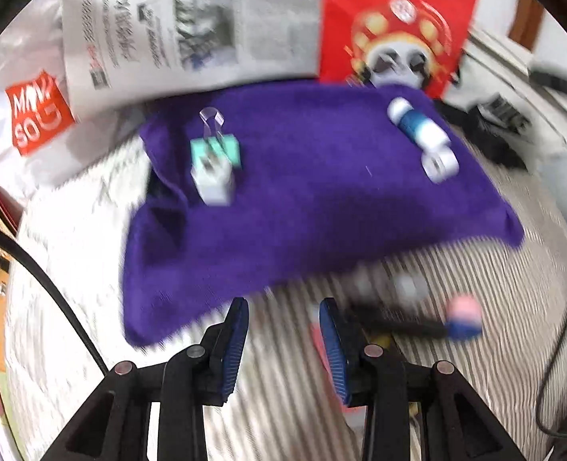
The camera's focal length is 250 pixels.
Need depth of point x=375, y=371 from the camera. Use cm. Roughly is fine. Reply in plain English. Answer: Judging by eye, point x=375, y=371 is 6 centimeters from the camera.
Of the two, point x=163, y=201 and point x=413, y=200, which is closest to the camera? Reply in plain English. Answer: Of point x=163, y=201 and point x=413, y=200, nearest the camera position is point x=163, y=201.
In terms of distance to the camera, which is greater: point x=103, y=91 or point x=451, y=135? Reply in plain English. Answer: Ranking point x=103, y=91 and point x=451, y=135 by depth, the farther comes out as point x=451, y=135.
